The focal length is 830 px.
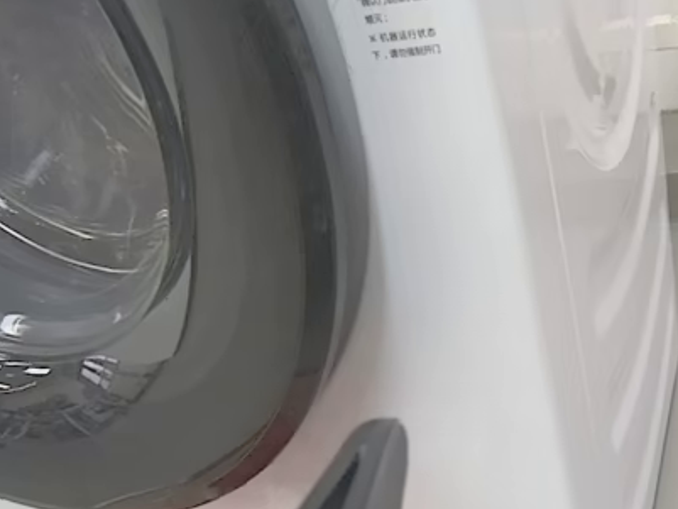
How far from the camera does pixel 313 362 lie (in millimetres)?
410

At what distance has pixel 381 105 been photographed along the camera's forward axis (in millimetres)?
378

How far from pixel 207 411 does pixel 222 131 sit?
0.16 meters

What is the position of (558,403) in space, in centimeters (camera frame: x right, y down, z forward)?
(11.2, 7.7, 41.9)

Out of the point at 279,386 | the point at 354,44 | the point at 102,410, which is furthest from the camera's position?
the point at 102,410

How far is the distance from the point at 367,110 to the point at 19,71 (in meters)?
0.21

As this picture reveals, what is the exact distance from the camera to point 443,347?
0.43 metres

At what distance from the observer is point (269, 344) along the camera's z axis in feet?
1.37

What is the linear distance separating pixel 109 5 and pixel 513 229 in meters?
0.19

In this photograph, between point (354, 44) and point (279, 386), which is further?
point (279, 386)

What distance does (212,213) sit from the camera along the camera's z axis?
1.326 ft

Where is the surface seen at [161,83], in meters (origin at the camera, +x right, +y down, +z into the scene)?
(-0.073, -0.071, 0.393)

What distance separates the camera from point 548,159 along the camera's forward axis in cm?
41.3

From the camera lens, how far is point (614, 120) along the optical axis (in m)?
0.57

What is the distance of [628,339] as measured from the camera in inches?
23.65

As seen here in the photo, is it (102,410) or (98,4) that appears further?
(102,410)

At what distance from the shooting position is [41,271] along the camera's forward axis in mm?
572

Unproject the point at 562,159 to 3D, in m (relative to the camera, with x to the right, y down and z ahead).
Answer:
(0.116, -0.052, 0.437)

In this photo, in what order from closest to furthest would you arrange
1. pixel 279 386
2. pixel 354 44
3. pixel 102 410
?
pixel 354 44 < pixel 279 386 < pixel 102 410

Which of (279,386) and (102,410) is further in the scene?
(102,410)

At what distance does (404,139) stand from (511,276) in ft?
0.26

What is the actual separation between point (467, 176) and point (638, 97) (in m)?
0.35

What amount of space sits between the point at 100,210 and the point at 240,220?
163 mm
